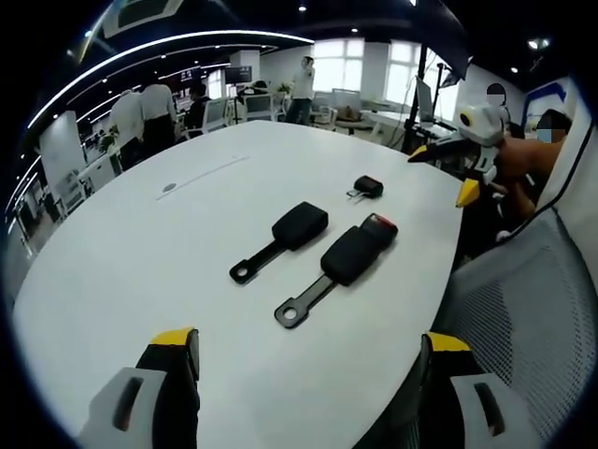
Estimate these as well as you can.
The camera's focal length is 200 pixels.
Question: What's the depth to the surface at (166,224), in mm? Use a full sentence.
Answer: The range from the camera to the surface at (166,224) is 294 mm.

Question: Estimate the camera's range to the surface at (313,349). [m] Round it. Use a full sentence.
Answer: Seen from the camera, the surface at (313,349) lies at a depth of 0.17 m.

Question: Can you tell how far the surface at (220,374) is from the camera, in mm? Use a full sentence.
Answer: In this image, the depth of the surface at (220,374) is roughly 139 mm.

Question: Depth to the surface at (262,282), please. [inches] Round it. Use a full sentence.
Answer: Relative to the camera, the surface at (262,282) sits at a depth of 9 in.

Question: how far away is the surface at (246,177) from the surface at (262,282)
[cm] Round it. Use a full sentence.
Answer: A string stretched from the surface at (262,282) to the surface at (246,177) would measure 28 cm.

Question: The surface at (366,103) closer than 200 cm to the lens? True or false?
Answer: False.

